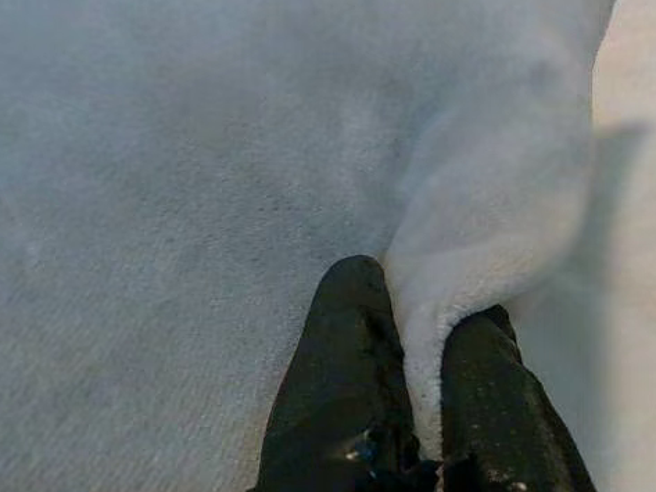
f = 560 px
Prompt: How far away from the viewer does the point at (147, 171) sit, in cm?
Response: 10.1

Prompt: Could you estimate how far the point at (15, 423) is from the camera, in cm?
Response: 7.8

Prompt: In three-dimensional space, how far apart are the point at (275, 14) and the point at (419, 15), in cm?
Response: 3.1

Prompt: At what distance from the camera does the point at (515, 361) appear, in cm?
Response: 6.9

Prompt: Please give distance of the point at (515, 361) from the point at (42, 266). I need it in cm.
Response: 7.3

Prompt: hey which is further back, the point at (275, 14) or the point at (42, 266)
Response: point at (275, 14)

